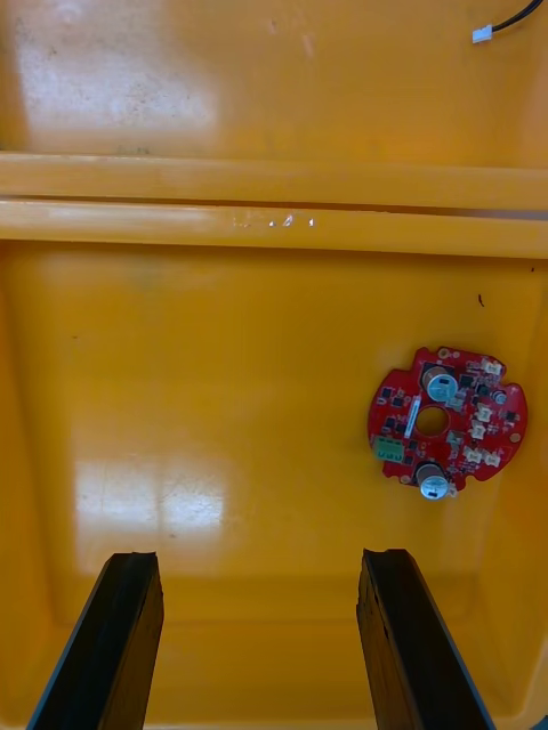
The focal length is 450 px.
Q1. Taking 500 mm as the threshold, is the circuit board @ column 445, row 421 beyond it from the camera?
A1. no

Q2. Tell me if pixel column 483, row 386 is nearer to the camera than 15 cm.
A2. no

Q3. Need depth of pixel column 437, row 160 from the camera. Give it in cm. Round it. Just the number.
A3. 23

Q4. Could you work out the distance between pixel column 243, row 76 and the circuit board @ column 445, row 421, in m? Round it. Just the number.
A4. 0.22

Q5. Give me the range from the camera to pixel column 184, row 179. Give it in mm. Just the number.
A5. 168

